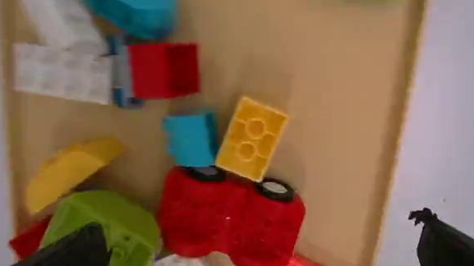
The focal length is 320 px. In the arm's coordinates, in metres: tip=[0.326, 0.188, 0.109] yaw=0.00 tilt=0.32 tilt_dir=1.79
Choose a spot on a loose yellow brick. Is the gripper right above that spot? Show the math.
Loose yellow brick: at (252, 139)
Spot straight below the gripper: (275, 151)
Error right in the picture ≈ -0.014 m
Error up in the picture ≈ 0.008 m
Picture right, in the arm's axes = (cos(yaw), sin(yaw)) = (cos(0.00), sin(0.00)) = (1.000, 0.000)
Picture up, in the arm's axes = (-sin(yaw), cos(yaw)) = (0.000, 1.000)
Move = error right × picture right + error up × picture up = -0.014 × (1.000, 0.000) + 0.008 × (0.000, 1.000) = (-0.014, 0.008) m
New position = tip + move = (0.326, 0.188) + (-0.014, 0.008) = (0.312, 0.196) m
Distance to move = √((-0.014)² + 0.008²) = 0.016 m
Lined up (within 0.02 m)? 0.016 < 0.02, so yes
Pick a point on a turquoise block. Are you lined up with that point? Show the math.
Turquoise block: at (191, 139)
Spot straight below the gripper: (275, 151)
Error right in the picture ≈ -0.052 m
Error up in the picture ≈ 0.008 m
Picture right, in the arm's axes = (cos(yaw), sin(yaw)) = (cos(0.00), sin(0.00)) = (1.000, 0.000)
Picture up, in the arm's axes = (-sin(yaw), cos(yaw)) = (0.000, 1.000)
Move = error right × picture right + error up × picture up = -0.052 × (1.000, 0.000) + 0.008 × (0.000, 1.000) = (-0.052, 0.008) m
New position = tip + move = (0.326, 0.188) + (-0.052, 0.008) = (0.274, 0.196) m
Distance to move = √((-0.052)² + 0.008²) = 0.053 m
Lined up (within 0.02 m)? 0.053 ≥ 0.02, so no
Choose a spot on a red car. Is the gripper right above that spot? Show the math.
Red car: at (232, 222)
Spot straight below the gripper: (275, 151)
Error right in the picture ≈ -0.029 m
Error up in the picture ≈ -0.048 m
Picture right, in the arm's axes = (cos(yaw), sin(yaw)) = (cos(0.00), sin(0.00)) = (1.000, 0.000)
Picture up, in the arm's axes = (-sin(yaw), cos(yaw)) = (0.000, 1.000)
Move = error right × picture right + error up × picture up = -0.029 × (1.000, 0.000) + (-0.048) × (0.000, 1.000) = (-0.029, -0.048) m
New position = tip + move = (0.326, 0.188) + (-0.029, -0.048) = (0.297, 0.140) m
Distance to move = √((-0.029)² + (-0.048)²) = 0.056 m
Lined up (within 0.02 m)? 0.056 ≥ 0.02, so no
